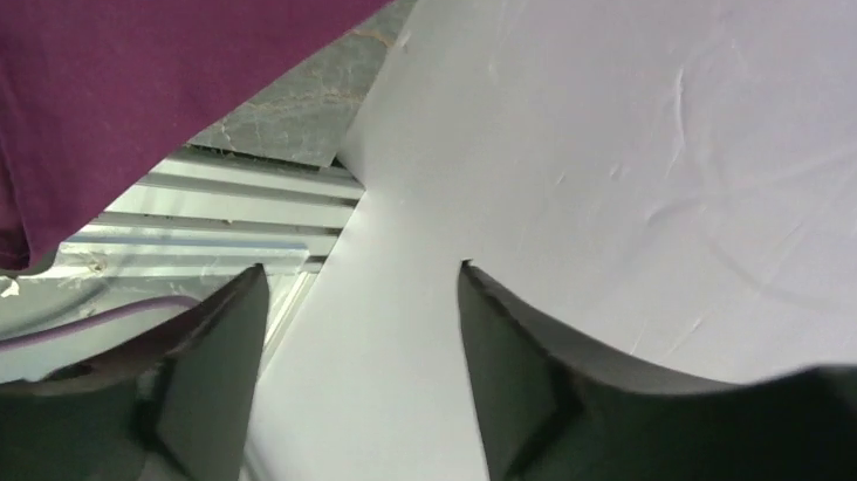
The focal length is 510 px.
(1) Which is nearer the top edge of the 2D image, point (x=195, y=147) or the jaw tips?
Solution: point (x=195, y=147)
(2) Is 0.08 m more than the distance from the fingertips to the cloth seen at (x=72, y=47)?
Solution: no
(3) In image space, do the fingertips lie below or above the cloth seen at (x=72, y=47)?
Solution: below
